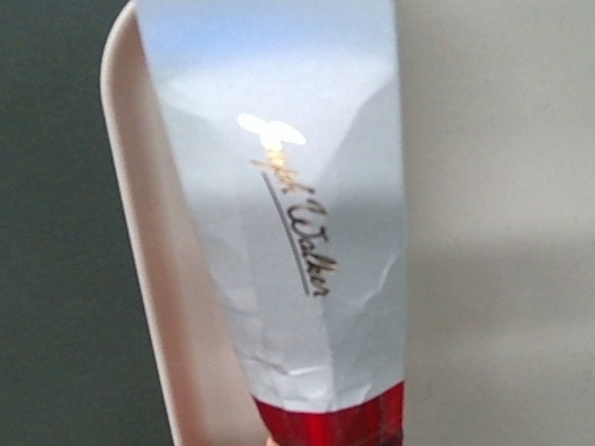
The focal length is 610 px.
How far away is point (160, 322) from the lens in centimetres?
20.2

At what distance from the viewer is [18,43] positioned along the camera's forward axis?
19.2cm

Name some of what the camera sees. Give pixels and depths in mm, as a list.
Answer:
- red cookie box (283,236): 105 mm

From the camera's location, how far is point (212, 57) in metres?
0.099

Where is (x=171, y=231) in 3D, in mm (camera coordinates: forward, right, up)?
(198, -39, -3)

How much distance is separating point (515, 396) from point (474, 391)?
15 millimetres

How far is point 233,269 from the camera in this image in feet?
0.362

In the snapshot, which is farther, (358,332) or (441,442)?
(441,442)

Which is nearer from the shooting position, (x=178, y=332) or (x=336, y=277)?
(x=336, y=277)

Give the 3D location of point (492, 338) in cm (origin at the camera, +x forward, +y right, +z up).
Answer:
(20.3, 6.8, -4.0)

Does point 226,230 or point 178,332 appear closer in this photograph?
point 226,230

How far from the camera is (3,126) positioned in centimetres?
19.7

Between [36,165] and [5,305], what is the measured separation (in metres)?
0.049

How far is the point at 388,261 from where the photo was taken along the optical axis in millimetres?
107

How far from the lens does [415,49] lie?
7.28 inches

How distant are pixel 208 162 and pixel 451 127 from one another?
107mm

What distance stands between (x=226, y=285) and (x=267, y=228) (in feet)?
0.049

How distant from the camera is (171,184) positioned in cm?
19.4
